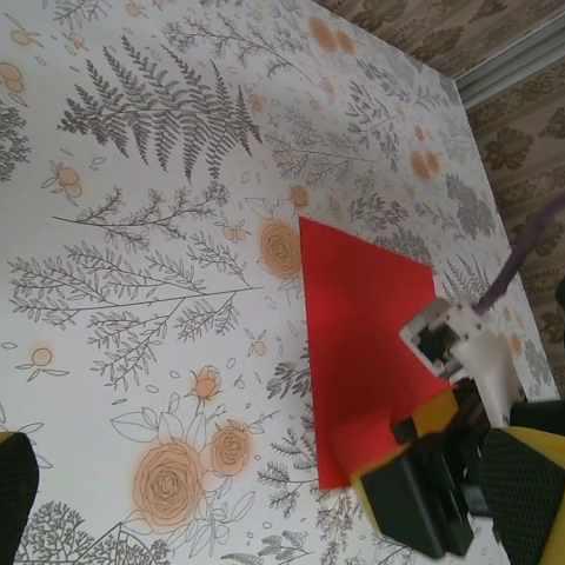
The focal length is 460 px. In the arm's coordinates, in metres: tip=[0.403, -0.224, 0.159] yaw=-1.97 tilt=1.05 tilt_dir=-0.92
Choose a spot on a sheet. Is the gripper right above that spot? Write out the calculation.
Sheet: at (361, 306)
Going straight down, the gripper lands at: (40, 467)
Offset right in the picture: about 0.235 m
Offset up in the picture: about 0.123 m
Picture right, in the arm's axes = (cos(yaw), sin(yaw)) = (cos(-1.97), sin(-1.97)) = (-0.389, -0.921)
Picture up, in the arm's axes = (-sin(yaw), cos(yaw)) = (0.921, -0.389)
Move = offset right * picture right + offset up * picture up = 0.235 * (-0.389, -0.921) + 0.123 * (0.921, -0.389) = (0.022, -0.264) m
New position = tip + move = (0.403, -0.224) + (0.022, -0.264) = (0.425, -0.488) m
Length of the move = sqrt(0.022^2 + (-0.264)^2) = 0.265 m
Lined up (within 0.02 m)? 0.265 >= 0.02, so no
